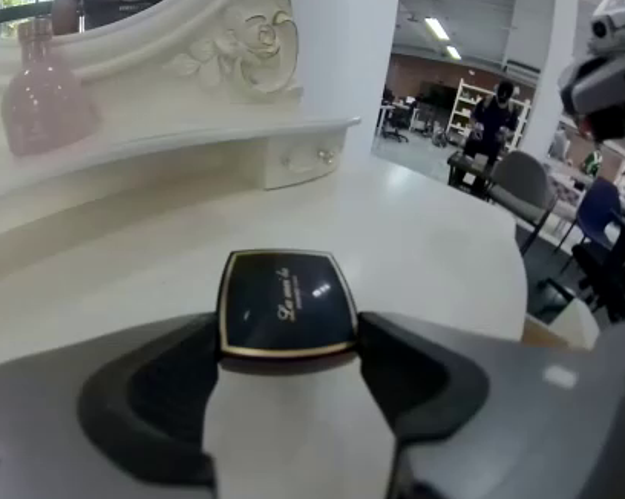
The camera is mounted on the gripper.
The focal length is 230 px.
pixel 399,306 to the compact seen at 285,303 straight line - 12.3 centimeters
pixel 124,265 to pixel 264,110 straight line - 27.3 centimeters
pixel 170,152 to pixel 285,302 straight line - 27.5 centimeters
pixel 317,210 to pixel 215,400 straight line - 21.5 centimeters
